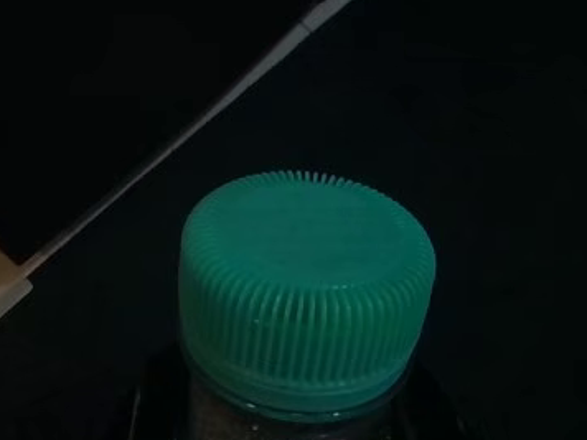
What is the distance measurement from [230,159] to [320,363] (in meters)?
0.685

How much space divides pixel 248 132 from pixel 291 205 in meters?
0.687

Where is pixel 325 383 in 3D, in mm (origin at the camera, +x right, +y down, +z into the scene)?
(3, 17, 70)

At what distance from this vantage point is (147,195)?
715 millimetres

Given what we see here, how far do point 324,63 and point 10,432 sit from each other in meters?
0.530

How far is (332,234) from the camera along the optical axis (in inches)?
2.92

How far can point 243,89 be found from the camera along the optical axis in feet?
2.529

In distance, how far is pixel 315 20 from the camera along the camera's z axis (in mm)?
810

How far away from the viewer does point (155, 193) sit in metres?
0.718

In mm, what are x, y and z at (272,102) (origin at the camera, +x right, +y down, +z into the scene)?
(-26, -135, 772)

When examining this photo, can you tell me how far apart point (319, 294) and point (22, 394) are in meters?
0.653

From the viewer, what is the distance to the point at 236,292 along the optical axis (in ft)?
0.219

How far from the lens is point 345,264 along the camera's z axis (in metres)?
0.070

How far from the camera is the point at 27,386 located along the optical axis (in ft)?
2.096
